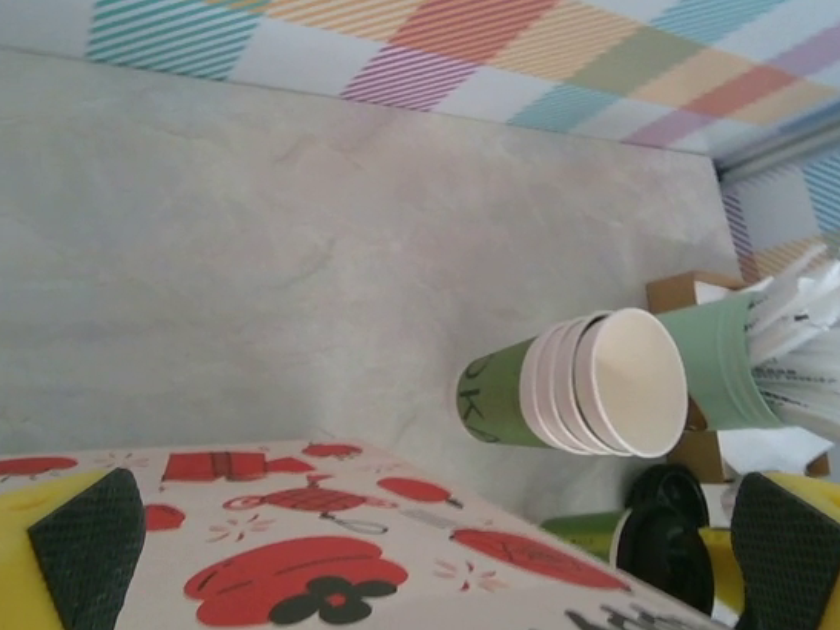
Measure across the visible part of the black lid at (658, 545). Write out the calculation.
Actual span ≈ 6.8 cm
Edges: (622, 526), (713, 574)
Span in pixels = √((713 − 622)² + (574 − 526)²) = 103 px
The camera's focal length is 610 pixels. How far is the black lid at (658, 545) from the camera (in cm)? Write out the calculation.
Depth = focal length × actual span / span in pixels = 610 × 6.8 / 103 = 40.3 cm
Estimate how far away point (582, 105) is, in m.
0.571
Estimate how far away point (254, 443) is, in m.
0.358
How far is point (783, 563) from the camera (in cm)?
8.1
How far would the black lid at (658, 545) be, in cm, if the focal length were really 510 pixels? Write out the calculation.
Depth = focal length × actual span / span in pixels = 510 × 6.8 / 103 = 33.7 cm
